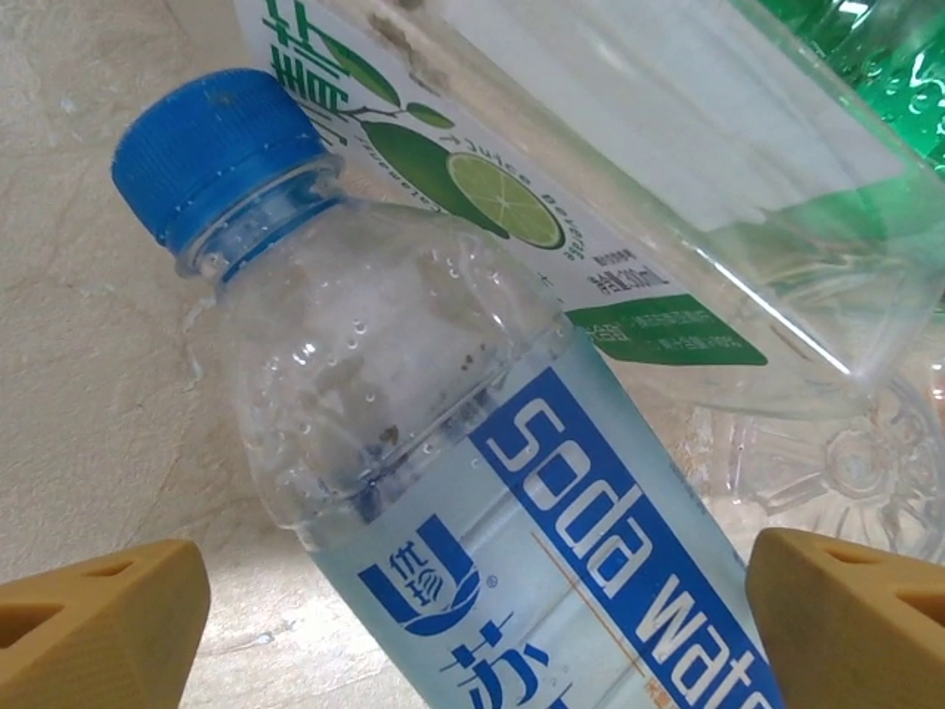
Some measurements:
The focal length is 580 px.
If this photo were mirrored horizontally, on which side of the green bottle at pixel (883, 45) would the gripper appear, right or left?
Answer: right
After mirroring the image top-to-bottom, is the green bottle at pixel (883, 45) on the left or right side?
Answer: right
